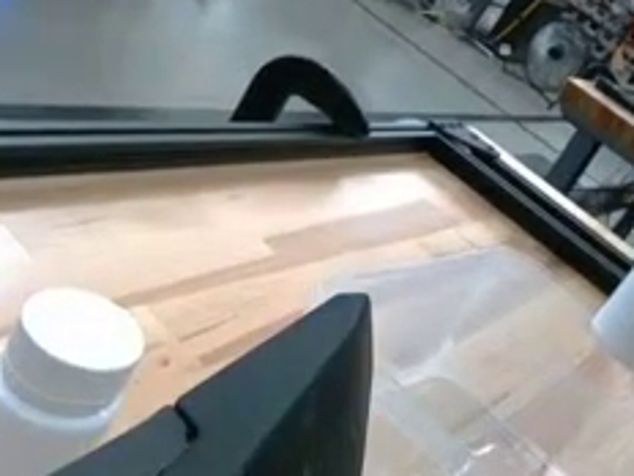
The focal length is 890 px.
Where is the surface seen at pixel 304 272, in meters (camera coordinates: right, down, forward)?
(-0.005, 0.020, 0.528)

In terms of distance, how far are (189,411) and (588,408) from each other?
515 mm

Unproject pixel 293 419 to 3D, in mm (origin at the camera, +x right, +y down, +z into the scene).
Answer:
(-2, 15, 77)

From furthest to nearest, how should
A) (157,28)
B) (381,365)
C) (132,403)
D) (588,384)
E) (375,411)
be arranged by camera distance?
(157,28) → (588,384) → (381,365) → (375,411) → (132,403)

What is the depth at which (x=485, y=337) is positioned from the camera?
0.56 m

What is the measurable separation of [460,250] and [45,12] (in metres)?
2.65

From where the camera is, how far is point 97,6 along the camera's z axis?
3.30m

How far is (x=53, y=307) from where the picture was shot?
11.08 inches

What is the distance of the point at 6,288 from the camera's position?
39.7 cm

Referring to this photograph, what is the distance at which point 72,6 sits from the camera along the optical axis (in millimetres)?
3185

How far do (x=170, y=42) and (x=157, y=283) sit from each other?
118.36 inches

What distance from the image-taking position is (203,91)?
3101 mm

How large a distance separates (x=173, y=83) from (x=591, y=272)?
2.44 m

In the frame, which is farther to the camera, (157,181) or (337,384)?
(157,181)

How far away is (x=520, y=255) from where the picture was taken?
2.383ft

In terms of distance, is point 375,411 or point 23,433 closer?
point 23,433

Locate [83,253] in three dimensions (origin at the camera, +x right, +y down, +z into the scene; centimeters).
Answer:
(-10.6, 0.6, 44.3)

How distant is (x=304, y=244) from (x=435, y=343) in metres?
0.10

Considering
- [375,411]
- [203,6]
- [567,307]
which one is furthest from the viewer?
[203,6]

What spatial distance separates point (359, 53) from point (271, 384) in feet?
13.67

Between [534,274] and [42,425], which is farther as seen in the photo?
[534,274]

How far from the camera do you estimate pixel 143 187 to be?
1.713 ft

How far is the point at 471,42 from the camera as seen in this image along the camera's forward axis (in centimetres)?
450.5
